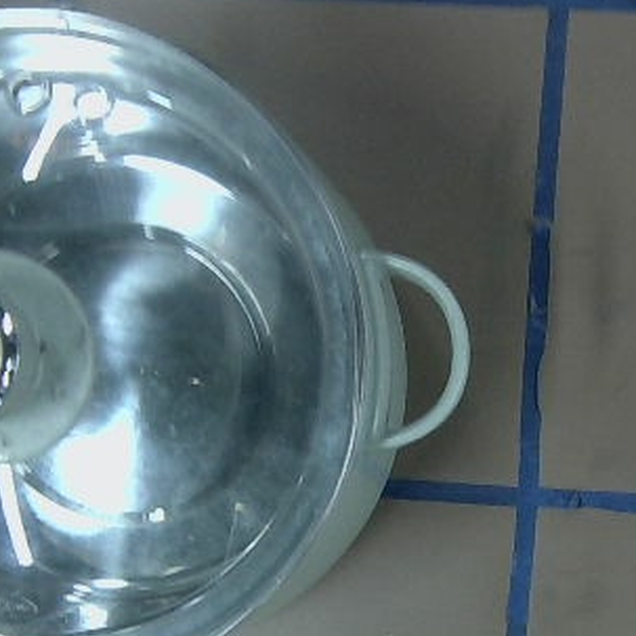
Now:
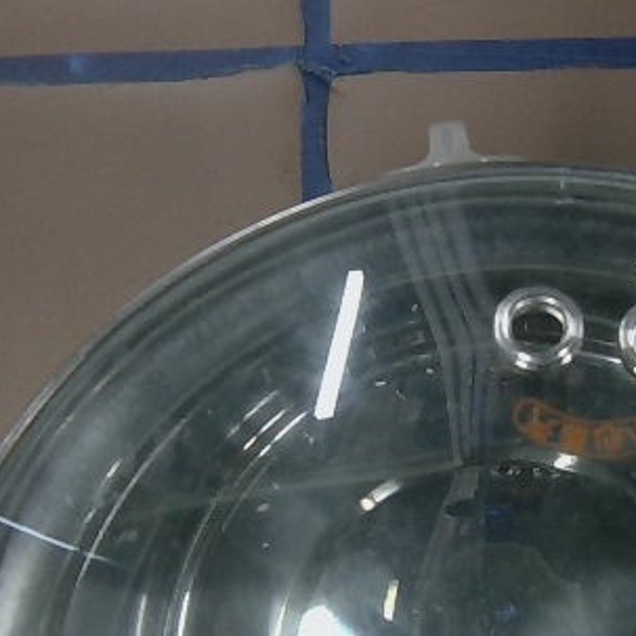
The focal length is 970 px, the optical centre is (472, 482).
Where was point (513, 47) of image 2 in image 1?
out of view
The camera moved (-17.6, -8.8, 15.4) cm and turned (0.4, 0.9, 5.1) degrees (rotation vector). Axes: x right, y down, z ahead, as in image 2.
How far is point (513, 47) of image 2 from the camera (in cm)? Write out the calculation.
Match in image 1: out of view, so can't triangulate
Depth ≈ 31.0 cm
